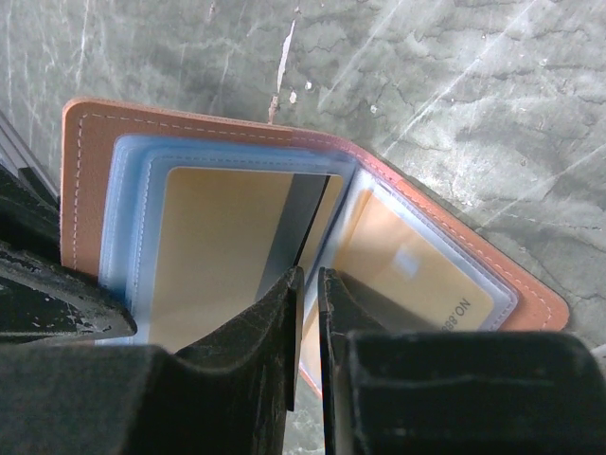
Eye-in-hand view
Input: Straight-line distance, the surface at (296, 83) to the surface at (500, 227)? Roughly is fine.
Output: 0.09 meters
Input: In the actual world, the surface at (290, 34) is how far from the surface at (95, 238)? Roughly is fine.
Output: 0.09 meters
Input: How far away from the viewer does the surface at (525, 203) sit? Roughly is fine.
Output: 0.10 meters
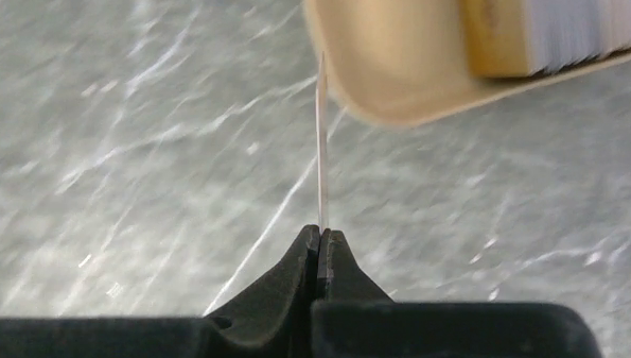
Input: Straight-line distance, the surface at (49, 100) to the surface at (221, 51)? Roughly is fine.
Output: 0.10 meters
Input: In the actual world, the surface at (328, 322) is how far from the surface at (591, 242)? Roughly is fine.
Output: 0.33 meters
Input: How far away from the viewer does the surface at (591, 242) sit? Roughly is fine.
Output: 0.30 meters
